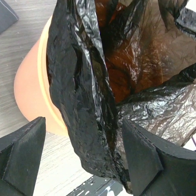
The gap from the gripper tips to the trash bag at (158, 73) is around 232mm.
